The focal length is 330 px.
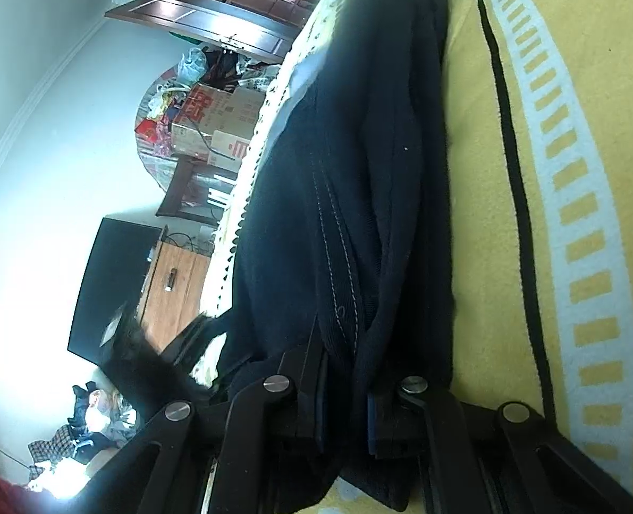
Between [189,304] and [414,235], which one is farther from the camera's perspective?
[189,304]

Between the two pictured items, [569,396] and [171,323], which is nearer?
[569,396]

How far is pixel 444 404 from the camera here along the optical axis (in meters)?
0.069

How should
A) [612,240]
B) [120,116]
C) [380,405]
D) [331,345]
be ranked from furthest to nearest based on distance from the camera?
[120,116] → [331,345] → [380,405] → [612,240]

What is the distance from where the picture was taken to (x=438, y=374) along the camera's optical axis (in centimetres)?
9.0

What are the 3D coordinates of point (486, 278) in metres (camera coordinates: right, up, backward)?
(0.047, -0.006, -0.081)

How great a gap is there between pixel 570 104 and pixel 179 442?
0.419 ft

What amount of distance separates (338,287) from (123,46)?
279.2cm

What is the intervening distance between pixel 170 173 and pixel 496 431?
2.094 m

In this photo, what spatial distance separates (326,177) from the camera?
114 mm

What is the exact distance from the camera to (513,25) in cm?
8.5

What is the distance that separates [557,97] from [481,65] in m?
0.051

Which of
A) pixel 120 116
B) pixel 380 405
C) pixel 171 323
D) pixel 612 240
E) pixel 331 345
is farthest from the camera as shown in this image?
pixel 120 116

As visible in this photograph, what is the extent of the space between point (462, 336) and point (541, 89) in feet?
0.260

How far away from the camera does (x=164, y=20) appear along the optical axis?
1687 millimetres

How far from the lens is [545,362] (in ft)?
0.189

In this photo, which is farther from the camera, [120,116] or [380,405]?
[120,116]

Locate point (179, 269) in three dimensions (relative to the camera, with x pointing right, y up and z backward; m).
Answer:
(-0.670, -0.065, -1.490)

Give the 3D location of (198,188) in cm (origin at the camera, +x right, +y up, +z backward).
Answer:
(-71.7, 40.3, -184.3)

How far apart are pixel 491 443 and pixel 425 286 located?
5.3 centimetres

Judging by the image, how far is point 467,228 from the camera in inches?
3.66

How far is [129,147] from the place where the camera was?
178.5 centimetres

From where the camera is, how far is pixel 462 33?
12.0cm
